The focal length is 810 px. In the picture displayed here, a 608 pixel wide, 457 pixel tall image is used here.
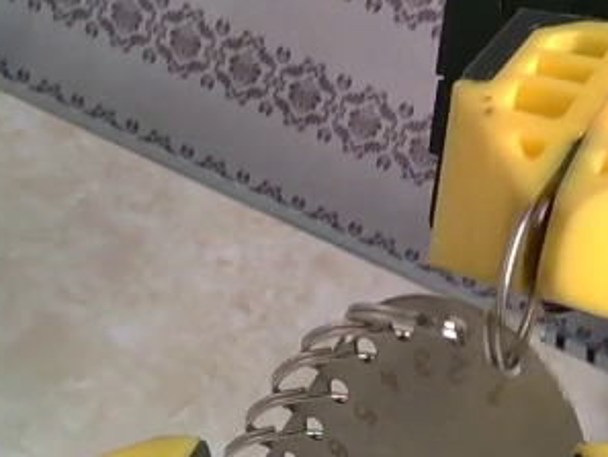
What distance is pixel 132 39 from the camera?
0.75m

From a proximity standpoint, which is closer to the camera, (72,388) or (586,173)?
(586,173)

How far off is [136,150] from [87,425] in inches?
11.96

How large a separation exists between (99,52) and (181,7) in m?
0.10

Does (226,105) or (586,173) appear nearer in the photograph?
(586,173)

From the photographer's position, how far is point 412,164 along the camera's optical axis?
0.72m

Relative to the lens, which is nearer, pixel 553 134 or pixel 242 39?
pixel 553 134

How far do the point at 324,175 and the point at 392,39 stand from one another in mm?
149

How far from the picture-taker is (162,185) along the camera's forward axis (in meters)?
0.68

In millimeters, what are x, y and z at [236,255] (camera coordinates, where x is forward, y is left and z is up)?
(639, 51, -20)

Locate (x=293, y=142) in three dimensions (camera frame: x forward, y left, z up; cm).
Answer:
(75.3, 0.8, 8.0)

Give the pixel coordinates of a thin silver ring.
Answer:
(512, 283)

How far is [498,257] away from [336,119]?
618 mm

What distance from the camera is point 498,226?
11.7 centimetres

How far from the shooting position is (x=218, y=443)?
49.5 cm

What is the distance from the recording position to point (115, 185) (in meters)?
0.66

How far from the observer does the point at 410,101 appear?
69.4 centimetres

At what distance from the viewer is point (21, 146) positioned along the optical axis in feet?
2.19
